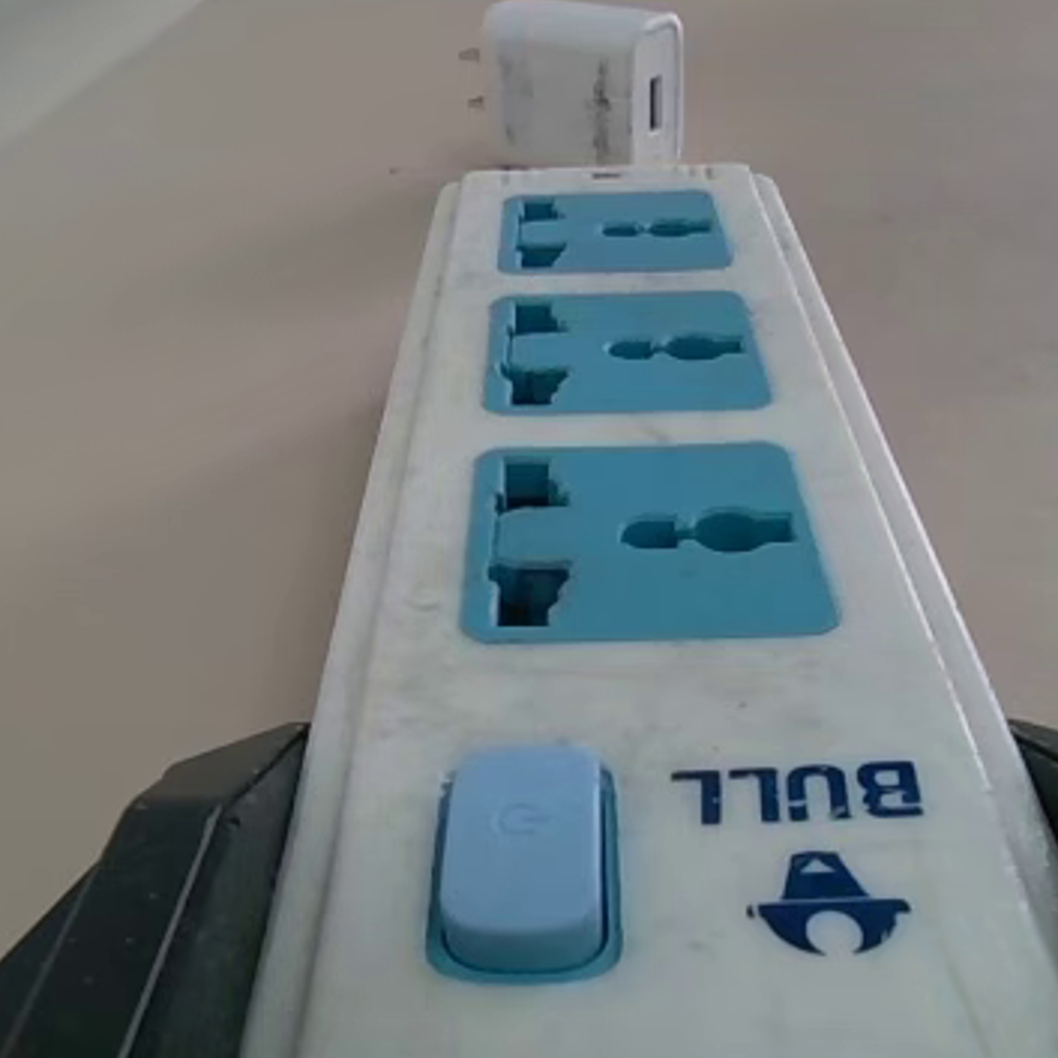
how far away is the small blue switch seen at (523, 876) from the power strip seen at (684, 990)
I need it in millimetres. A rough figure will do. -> About 13 millimeters.
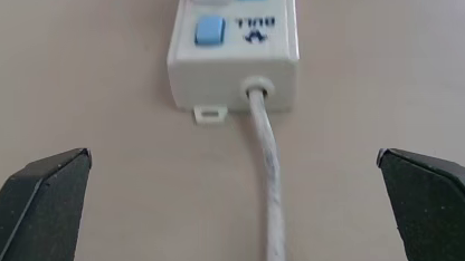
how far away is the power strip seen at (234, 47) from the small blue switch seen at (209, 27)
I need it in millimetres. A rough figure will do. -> About 16 millimeters.
